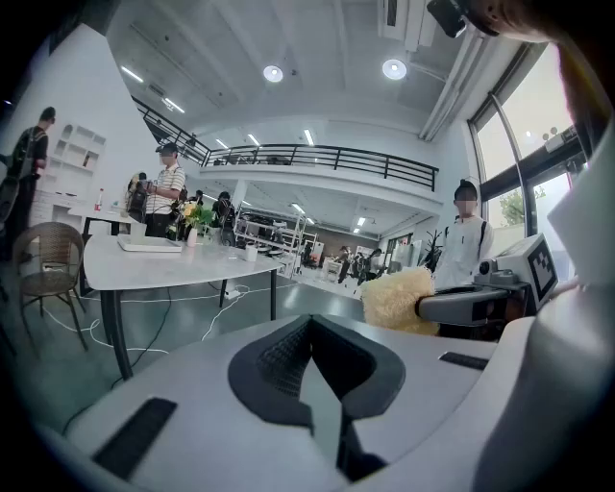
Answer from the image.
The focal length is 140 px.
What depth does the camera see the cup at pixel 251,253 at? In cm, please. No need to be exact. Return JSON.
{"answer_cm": 92}

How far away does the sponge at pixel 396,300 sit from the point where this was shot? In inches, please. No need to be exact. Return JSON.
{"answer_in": 6}

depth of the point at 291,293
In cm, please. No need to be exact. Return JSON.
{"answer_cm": 266}

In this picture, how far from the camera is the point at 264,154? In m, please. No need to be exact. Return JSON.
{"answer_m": 3.81}

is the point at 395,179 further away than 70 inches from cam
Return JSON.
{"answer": true}

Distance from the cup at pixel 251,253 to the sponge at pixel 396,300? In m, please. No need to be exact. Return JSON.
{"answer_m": 0.91}

